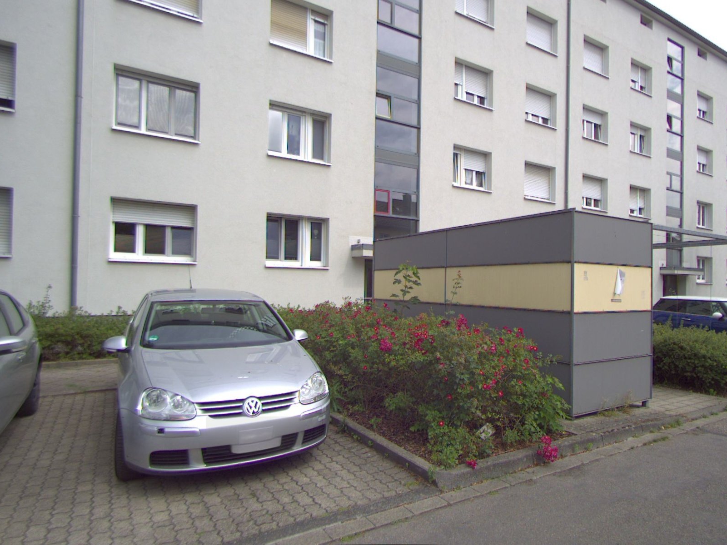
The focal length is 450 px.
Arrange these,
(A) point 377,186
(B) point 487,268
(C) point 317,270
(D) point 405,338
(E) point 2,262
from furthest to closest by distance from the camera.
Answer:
(A) point 377,186 → (C) point 317,270 → (E) point 2,262 → (B) point 487,268 → (D) point 405,338

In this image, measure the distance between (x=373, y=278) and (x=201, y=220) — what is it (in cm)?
482

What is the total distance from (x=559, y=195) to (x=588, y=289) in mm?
13615

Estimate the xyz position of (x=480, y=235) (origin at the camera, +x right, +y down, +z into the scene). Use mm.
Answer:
(1605, -489, 6037)

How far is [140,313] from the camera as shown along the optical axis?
446cm

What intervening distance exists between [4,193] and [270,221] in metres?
6.65

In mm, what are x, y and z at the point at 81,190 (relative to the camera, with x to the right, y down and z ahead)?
(-5902, -1648, 9850)

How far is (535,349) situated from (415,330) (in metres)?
1.89

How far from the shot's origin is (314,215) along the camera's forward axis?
12.6 metres

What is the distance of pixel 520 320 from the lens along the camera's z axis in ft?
17.7

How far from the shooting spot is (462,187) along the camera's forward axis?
48.5ft

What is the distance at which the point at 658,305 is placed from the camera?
12225mm

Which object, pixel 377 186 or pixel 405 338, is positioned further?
pixel 377 186

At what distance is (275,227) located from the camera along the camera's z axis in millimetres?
12176

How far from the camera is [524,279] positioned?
5.36 m

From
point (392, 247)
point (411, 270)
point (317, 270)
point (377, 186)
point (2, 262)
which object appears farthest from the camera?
point (377, 186)

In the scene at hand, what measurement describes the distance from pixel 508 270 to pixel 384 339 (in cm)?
188

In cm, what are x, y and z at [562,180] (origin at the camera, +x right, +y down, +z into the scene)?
(791, -350, 1731)

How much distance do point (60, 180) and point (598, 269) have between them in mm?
10229

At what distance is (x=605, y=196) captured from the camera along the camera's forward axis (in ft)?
61.2

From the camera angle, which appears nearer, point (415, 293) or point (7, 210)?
point (415, 293)

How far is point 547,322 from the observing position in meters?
5.02

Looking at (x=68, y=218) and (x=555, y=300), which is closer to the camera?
(x=555, y=300)
